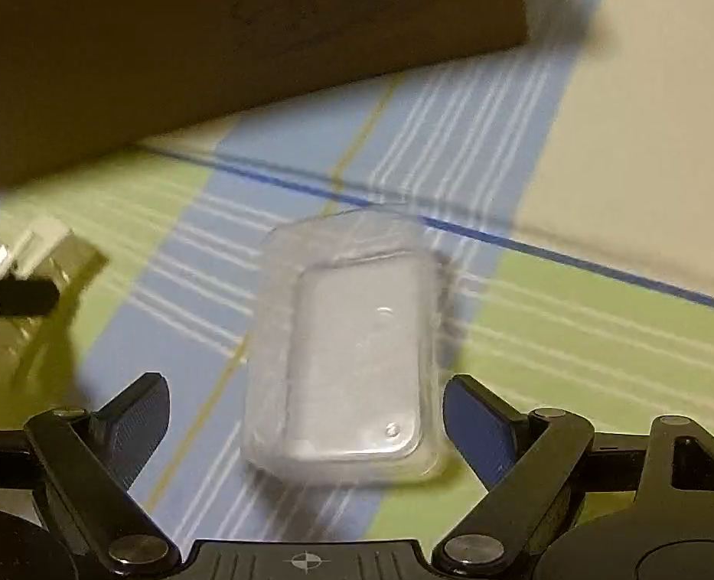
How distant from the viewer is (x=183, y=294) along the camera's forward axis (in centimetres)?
23.3

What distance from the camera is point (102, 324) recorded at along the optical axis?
0.24 metres

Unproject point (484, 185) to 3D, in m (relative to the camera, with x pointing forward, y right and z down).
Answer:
(0.210, 0.049, -0.039)

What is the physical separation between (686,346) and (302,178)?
164 millimetres

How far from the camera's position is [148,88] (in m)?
0.25

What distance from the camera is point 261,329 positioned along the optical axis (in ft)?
0.70

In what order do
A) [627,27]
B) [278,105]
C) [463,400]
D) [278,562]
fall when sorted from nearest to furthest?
[278,562] < [463,400] < [627,27] < [278,105]

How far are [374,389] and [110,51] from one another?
0.18 metres

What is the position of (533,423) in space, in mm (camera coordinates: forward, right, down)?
(99, 32, 24)

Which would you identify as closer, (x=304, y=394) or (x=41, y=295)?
(x=304, y=394)

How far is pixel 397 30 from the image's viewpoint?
22.4cm

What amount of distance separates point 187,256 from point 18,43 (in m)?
0.13

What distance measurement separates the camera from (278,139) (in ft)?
0.83

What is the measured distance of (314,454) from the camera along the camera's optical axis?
18.5 cm

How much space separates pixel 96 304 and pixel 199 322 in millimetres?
62

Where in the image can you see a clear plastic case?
(352, 353)

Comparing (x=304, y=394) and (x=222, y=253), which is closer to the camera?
(x=304, y=394)

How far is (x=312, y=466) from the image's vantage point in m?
0.18
